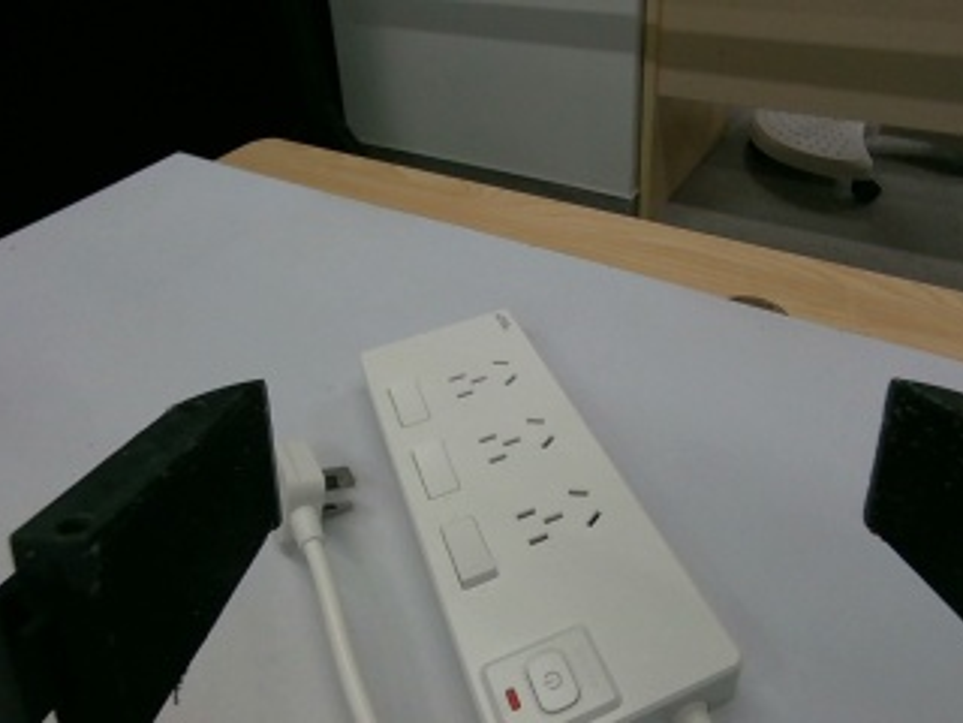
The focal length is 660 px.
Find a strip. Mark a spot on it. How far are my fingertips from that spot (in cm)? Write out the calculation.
Where the fingertips would meet: at (562, 399), depth ≈ 11.2 cm
Strip: at (537, 510), depth ≈ 25.9 cm
Forward = object depth - fingertip depth = 25.9 - 11.2 = 14.7 cm
Right of the fingertips ≈ 0.2 cm
Down from the fingertips ≈ 5.3 cm
Straight-line distance = √(forward² + right² + down²) = √(14.7² + 0.2² + 5.3²) = 15.6 cm
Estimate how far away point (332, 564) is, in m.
0.28
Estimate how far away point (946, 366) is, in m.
0.34
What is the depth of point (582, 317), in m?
0.39
